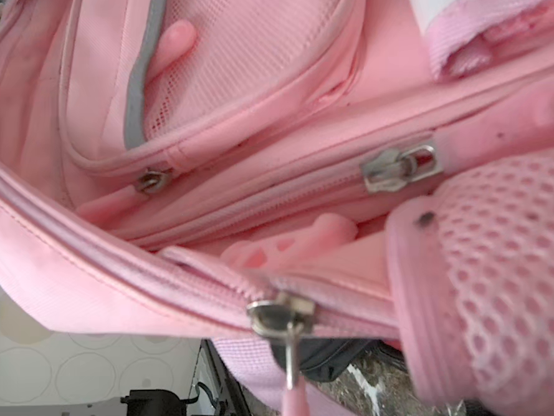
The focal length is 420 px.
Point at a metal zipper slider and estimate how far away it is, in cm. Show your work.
Pixel: (397, 167)
Edges: (363, 179), (436, 155)
Apparent span = √((436 − 363)² + (179 − 155)²) = 77 px
True span ≈ 2.0 cm
Depth = focal length × true span / apparent span = 420 × 2.0 / 77 = 10.9 cm
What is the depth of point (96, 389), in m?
0.819
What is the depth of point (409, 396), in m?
0.295
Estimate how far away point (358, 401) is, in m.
0.346
